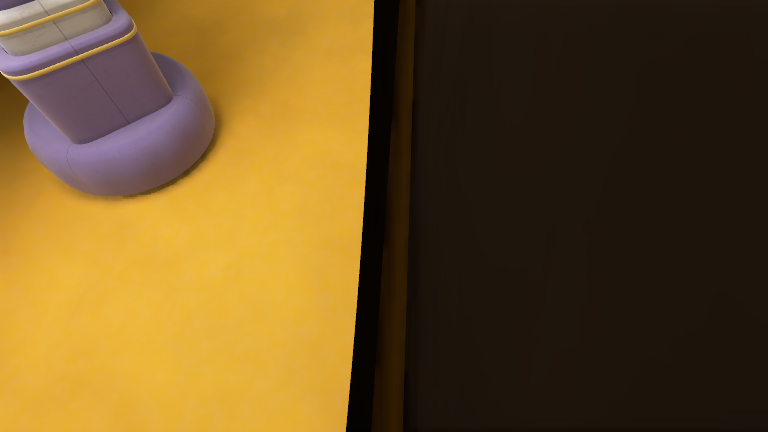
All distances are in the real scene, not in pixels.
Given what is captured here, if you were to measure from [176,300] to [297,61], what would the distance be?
1.12 metres

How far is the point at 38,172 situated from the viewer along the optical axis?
53.80 inches

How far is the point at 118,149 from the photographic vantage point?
1187 millimetres

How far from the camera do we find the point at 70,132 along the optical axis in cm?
113.9

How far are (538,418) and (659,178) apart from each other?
0.13 metres

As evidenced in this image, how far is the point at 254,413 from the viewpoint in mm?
998

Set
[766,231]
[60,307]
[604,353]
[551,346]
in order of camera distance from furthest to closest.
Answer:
[60,307]
[551,346]
[604,353]
[766,231]

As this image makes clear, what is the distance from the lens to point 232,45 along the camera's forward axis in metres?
1.76

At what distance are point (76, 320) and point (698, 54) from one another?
1.43 m

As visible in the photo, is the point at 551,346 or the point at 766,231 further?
the point at 551,346

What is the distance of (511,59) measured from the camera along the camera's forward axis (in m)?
0.27

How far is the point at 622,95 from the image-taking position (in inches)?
5.27

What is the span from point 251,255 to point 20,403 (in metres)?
0.67

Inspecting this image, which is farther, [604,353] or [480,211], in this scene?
[480,211]

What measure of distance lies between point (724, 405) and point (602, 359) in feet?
0.16

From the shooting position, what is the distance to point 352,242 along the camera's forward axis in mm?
1261

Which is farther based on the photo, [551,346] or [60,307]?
[60,307]

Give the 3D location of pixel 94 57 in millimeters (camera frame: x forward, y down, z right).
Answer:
(1044, -427, -780)

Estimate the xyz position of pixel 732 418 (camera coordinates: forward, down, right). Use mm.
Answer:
(85, 44, 76)

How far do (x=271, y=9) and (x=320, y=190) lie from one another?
1.13 meters

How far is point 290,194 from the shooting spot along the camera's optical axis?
135.1cm

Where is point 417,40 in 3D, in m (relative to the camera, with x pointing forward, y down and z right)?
(1.522, -0.689, 0.132)

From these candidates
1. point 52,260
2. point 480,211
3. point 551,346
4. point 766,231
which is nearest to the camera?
point 766,231
